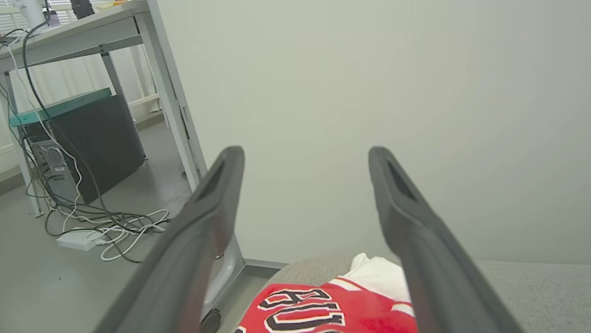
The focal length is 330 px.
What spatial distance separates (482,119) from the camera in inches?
20.30

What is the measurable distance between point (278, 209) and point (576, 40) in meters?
0.643

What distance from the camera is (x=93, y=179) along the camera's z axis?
163.8 centimetres

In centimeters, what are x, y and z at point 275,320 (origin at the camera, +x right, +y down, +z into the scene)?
(-1.3, 10.8, 24.2)

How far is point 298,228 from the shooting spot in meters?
0.793

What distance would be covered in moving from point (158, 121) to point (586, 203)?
10.343 feet

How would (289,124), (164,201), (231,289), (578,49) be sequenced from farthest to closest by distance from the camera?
1. (164,201)
2. (231,289)
3. (289,124)
4. (578,49)

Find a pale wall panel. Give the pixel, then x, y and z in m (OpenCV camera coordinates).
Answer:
[456, 70], at (0.261, -0.155, 0.500)

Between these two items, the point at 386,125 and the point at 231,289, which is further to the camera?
the point at 231,289

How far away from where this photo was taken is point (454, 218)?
612 millimetres

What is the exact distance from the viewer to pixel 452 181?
1.918 ft

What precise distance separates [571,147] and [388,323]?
470 mm

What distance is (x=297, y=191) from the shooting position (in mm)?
745

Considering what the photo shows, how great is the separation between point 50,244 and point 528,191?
1.680m

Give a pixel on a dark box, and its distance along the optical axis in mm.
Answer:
(83,143), 1623 mm

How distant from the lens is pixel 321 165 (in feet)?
2.251

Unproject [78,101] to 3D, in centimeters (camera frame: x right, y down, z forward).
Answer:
(-104.3, -31.6, 159.6)

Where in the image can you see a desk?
[69,34]

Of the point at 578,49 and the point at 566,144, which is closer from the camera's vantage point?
the point at 578,49

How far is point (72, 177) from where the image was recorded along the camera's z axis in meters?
1.583

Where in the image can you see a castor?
(210, 321)
